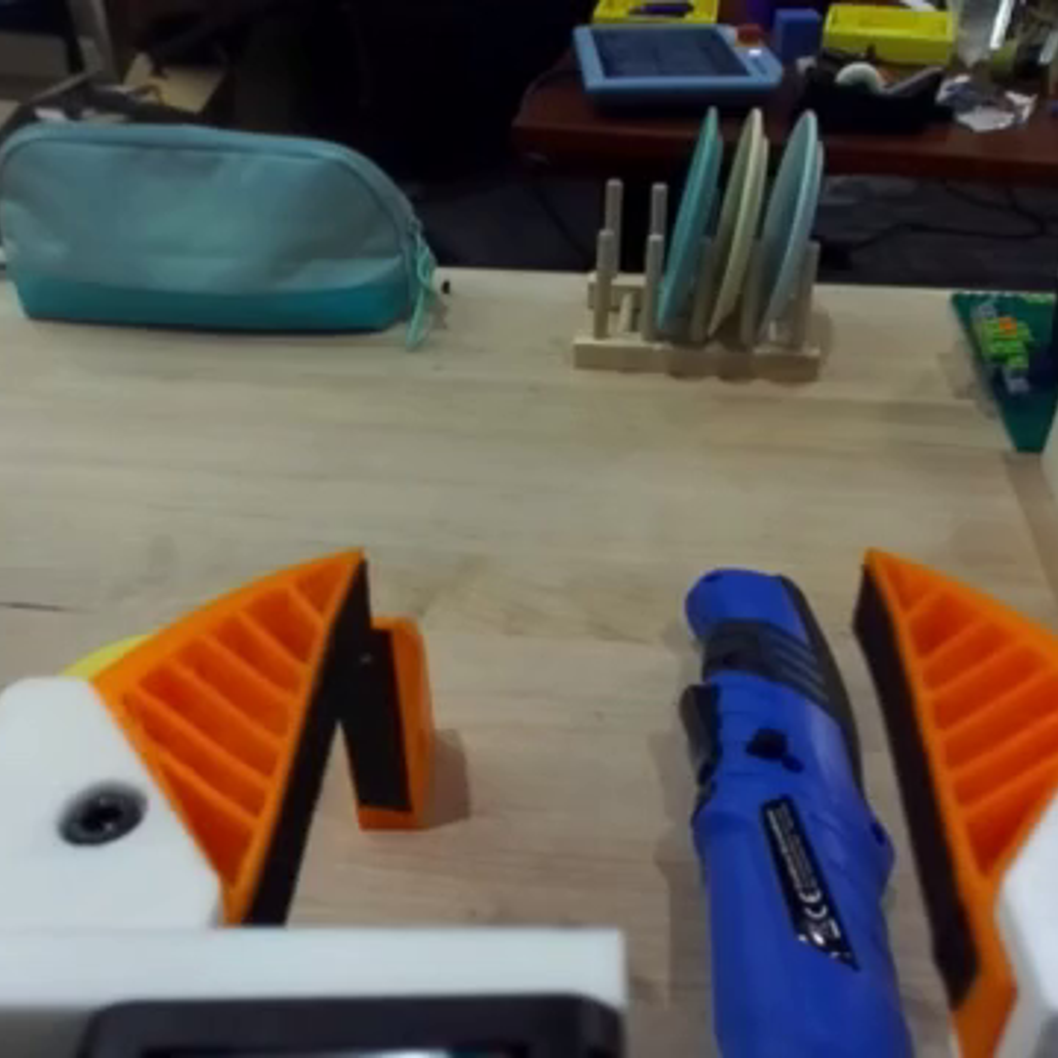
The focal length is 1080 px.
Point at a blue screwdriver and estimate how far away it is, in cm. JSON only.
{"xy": [789, 794], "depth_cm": 30.0}
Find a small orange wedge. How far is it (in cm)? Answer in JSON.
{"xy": [389, 721], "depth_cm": 30.7}
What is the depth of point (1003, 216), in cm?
238.9
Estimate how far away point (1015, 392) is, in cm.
53.1
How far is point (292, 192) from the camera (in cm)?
56.1
